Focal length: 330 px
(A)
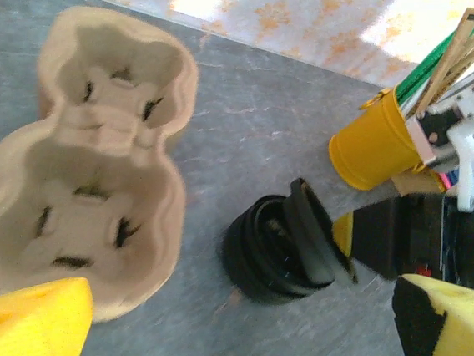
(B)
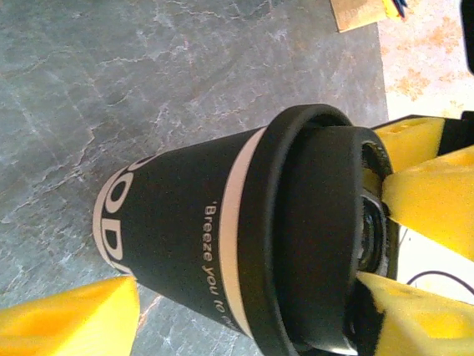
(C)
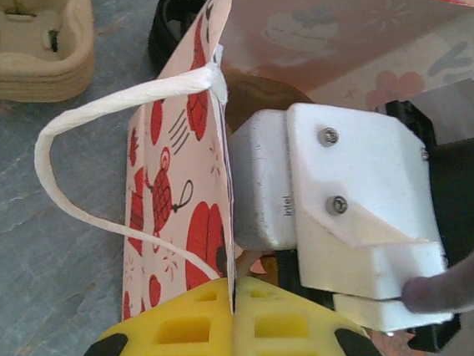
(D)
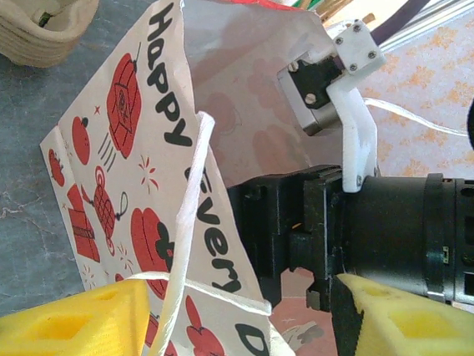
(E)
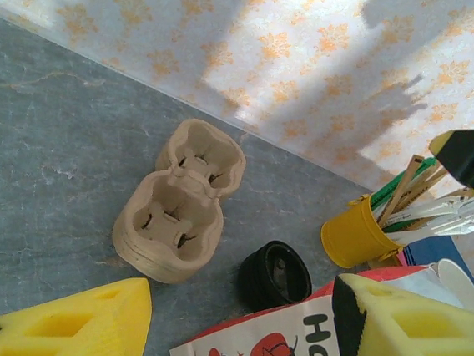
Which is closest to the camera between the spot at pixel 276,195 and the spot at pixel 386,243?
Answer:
the spot at pixel 386,243
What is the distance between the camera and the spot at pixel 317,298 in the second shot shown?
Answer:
roughly 81 mm
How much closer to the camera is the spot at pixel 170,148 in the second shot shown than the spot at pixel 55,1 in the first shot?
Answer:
152 mm
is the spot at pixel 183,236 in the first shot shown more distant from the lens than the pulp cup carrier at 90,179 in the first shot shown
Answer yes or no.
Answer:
yes
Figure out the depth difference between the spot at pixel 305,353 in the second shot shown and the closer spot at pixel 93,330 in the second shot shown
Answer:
roughly 23 mm
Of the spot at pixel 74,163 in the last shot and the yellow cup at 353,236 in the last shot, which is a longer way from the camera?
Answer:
the yellow cup at 353,236 in the last shot
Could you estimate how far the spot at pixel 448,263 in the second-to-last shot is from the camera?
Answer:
roughly 135 mm
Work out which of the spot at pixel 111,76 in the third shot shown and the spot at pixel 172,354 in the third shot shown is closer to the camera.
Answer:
the spot at pixel 172,354 in the third shot shown
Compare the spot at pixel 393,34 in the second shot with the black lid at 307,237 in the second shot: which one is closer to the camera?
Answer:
the black lid at 307,237 in the second shot
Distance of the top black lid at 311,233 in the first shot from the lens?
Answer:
roughly 246 mm
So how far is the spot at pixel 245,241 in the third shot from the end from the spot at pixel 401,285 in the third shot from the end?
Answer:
roughly 43 mm
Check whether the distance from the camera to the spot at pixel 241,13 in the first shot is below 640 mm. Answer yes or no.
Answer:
yes
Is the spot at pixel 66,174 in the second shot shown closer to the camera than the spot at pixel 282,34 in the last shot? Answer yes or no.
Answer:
yes
